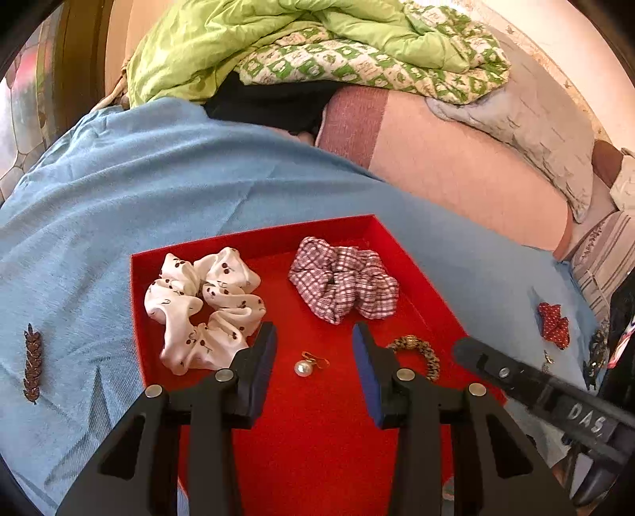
Q1. Please report the distance between the lens and pixel (131,395). Give it in cm. Digits only.
A1. 11.1

Q2. Please report the distance between the lens and pixel (456,127). Give it in cm. Digits only.
A2. 36.5

Q3. Please report the distance between the lens and pixel (228,393). Give it in cm. Digits only.
A3. 7.1

Q4. Please report the distance between the lens and pixel (321,67). Give it in cm. Digits only.
A4. 32.3

Q5. Please report the distance between the lens and pixel (480,186). Give it in cm. Digits only.
A5. 41.0

Q6. Please report the distance between the lens and pixel (122,176). Give it in cm. Digits only.
A6. 21.9

Q7. What is the distance between the camera and pixel (276,214), in cm? Digits only.
A7. 26.5

Q8. I want to know how far pixel (456,127) is from pixel (321,67). Give it in cm. Digits only.
A8. 28.1

